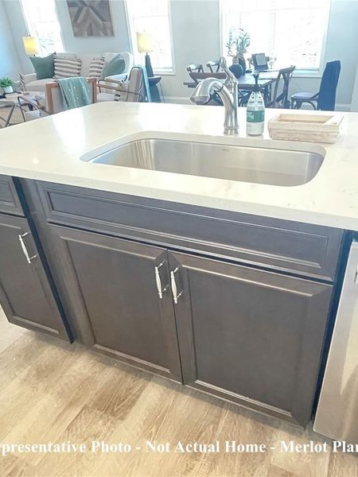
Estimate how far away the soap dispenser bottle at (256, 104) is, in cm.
127.8
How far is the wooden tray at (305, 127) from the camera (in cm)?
118.5
